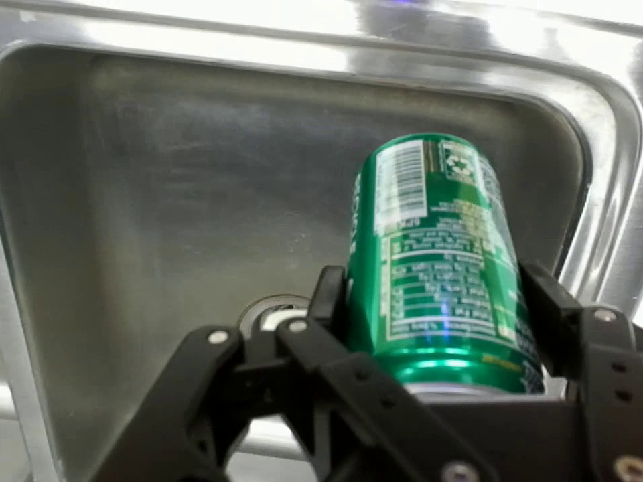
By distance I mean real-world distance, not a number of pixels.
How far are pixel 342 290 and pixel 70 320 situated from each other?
342 mm

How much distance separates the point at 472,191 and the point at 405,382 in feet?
0.229

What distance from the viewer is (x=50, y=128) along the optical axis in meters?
0.345

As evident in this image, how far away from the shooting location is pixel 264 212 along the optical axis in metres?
0.427

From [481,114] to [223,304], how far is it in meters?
0.286

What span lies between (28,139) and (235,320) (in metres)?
0.234

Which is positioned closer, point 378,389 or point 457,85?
point 378,389

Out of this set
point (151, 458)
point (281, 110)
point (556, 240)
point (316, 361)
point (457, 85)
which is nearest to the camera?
point (151, 458)

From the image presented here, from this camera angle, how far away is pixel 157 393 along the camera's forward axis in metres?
0.099

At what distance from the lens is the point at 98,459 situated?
1.607 feet

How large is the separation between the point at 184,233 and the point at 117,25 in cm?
20.8

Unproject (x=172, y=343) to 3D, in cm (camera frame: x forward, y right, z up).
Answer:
(49.8, -14.9, -10.3)

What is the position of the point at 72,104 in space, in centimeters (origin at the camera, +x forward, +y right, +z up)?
(35.8, -17.9, 9.8)

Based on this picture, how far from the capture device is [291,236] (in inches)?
17.15

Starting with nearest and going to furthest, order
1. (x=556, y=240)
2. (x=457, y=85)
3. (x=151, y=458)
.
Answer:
1. (x=151, y=458)
2. (x=457, y=85)
3. (x=556, y=240)

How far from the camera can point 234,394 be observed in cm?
11.3

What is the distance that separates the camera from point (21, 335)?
1.184 feet

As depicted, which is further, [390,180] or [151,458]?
[390,180]

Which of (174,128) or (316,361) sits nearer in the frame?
(316,361)

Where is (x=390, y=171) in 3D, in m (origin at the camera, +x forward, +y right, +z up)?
(0.166, 0.024, 0.024)

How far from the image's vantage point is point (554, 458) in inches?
3.21

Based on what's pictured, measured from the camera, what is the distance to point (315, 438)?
0.106 meters

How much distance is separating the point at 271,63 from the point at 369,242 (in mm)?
159
